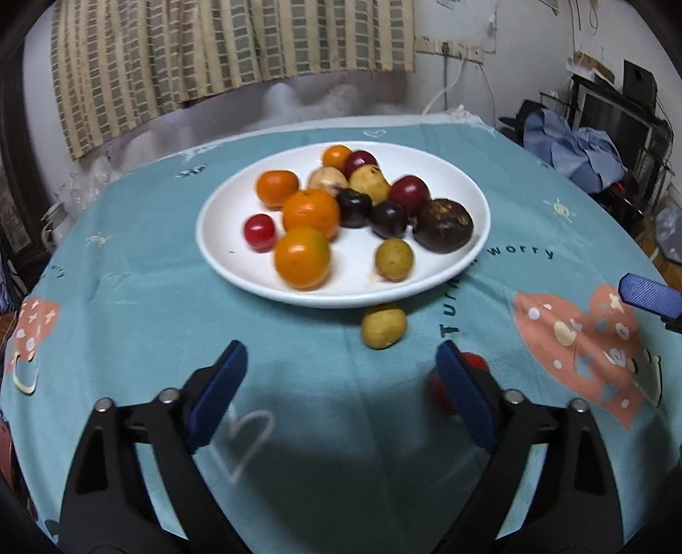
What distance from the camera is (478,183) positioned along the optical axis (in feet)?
0.896

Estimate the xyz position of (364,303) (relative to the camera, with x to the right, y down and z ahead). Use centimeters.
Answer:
(1.2, 1.7, 13.3)

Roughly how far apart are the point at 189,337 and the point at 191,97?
2.755 feet

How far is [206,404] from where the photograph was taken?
0.068 metres

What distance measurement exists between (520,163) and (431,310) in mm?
325

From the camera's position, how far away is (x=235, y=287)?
0.186 m

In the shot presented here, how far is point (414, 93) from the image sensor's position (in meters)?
0.858

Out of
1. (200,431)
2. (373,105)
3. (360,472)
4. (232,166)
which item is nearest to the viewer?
(200,431)

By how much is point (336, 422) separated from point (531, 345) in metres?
0.133

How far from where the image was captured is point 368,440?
0.361 ft

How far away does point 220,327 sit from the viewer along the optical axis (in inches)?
6.36

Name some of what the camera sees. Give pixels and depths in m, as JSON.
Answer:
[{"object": "small red fruit", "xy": [258, 231], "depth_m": 0.192}, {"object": "yellow fruit", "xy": [383, 326], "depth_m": 0.140}, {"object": "curtain", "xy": [212, 64], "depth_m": 0.529}, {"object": "white plate", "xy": [431, 168], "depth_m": 0.264}]

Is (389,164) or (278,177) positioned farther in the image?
(389,164)

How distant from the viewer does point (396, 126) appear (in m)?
0.437

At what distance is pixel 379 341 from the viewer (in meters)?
0.141

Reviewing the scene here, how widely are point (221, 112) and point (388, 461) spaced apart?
108.3 cm

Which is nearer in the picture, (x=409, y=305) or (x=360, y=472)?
(x=360, y=472)

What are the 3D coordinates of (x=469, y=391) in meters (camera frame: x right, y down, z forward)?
(0.045, 0.042, 0.076)
